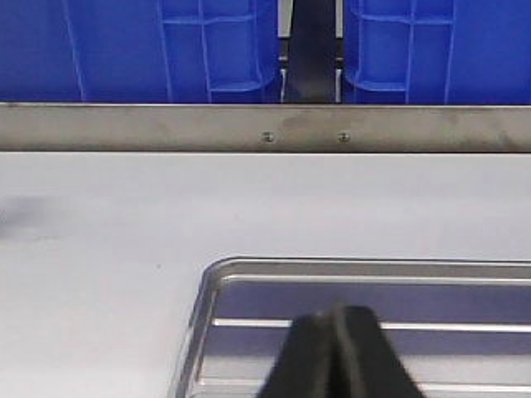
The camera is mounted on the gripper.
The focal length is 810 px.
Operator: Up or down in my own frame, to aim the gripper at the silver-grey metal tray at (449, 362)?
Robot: Down
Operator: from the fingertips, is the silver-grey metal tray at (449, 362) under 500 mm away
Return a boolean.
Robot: True
